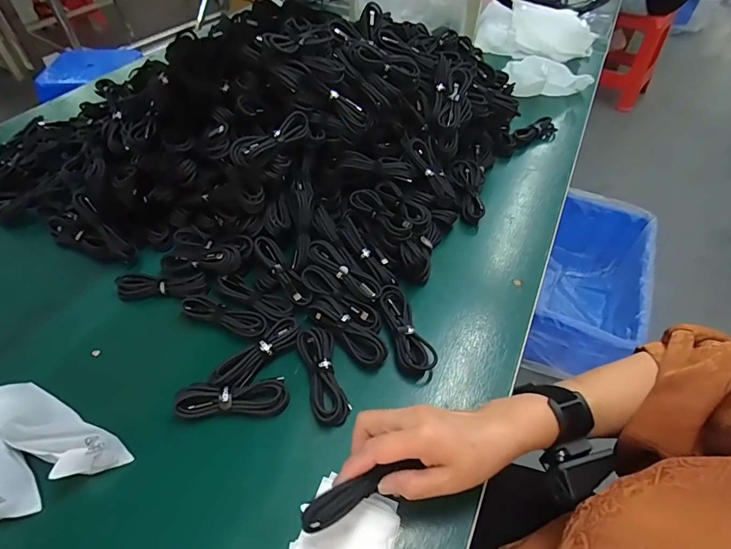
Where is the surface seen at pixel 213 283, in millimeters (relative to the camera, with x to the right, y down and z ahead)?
(-195, 11, 522)

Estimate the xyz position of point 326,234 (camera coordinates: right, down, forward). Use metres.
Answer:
(-0.051, -0.052, 0.537)

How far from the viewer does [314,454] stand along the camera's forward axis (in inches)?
16.13

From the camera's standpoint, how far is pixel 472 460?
31.8 cm

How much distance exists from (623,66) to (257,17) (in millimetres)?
2424

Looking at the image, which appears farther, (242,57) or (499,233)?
(499,233)

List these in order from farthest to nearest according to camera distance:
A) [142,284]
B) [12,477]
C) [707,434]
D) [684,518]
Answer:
[142,284], [12,477], [707,434], [684,518]

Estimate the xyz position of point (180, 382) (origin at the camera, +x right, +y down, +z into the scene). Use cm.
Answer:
(-20.2, 11.8, 44.8)

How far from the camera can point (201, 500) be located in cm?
39.7

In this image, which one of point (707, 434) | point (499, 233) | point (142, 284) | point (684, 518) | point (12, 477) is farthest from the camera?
point (499, 233)

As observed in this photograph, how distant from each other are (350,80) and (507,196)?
0.297 metres

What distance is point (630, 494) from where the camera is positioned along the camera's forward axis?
0.257 metres

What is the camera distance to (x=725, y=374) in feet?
0.947

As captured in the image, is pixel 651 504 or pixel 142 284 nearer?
pixel 651 504

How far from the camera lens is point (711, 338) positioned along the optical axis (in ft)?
1.204

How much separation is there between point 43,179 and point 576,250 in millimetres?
1593

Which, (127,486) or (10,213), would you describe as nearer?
(127,486)

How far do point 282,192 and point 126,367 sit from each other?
0.287 m

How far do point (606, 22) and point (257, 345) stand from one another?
4.334 ft

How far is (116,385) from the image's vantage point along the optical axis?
17.69 inches

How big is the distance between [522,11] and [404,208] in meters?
0.833

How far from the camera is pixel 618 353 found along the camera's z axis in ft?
3.583

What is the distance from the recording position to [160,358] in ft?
1.540
